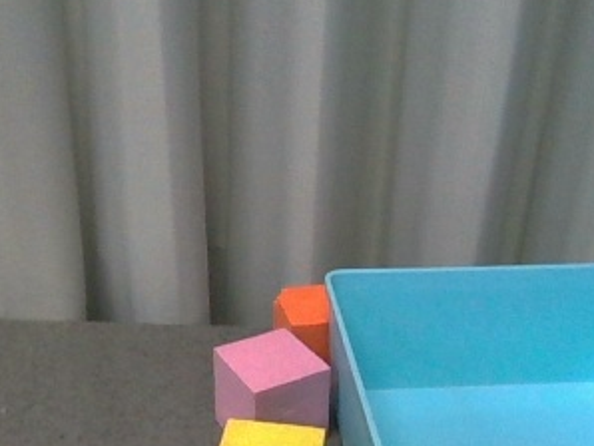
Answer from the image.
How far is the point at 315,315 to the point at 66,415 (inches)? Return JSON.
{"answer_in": 7.8}
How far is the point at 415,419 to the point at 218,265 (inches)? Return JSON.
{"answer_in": 9.5}
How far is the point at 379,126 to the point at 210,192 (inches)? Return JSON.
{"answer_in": 6.1}
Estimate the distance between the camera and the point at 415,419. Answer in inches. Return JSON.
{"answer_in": 22.5}
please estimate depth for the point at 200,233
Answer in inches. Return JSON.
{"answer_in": 26.8}
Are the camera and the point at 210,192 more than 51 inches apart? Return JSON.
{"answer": false}
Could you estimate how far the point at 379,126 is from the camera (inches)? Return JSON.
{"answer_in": 27.6}
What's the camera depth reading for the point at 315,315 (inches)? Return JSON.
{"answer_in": 23.2}
